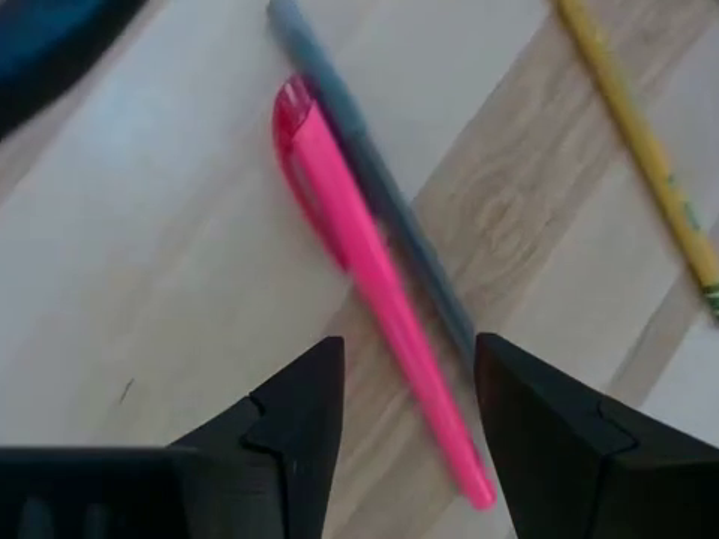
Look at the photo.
Operator: Let me know whether the pink pen near 375,285 is farther from the camera than 200 millimeters. Write 1 for yes and 0 for no.
Robot: 0
Operator: What's the camera depth reading for the spot at pixel 692,295? Give it in millimeters.
Robot: 164 millimeters
Operator: Camera-to-yellow pencil near 643,151 range? Give it in millimeters.
Robot: 156 millimeters
Operator: What's the z-distance of the spot at pixel 337,300 from the camera? Give it in millimeters.
Robot: 143 millimeters
Operator: how far is the yellow pencil near 643,151 from the grey pen near 375,187 in real life
Give it in millimeters.
Robot: 90 millimeters
Operator: Estimate how far from the lens the spot at pixel 402,283 is. Give it in millimeters.
Robot: 144 millimeters
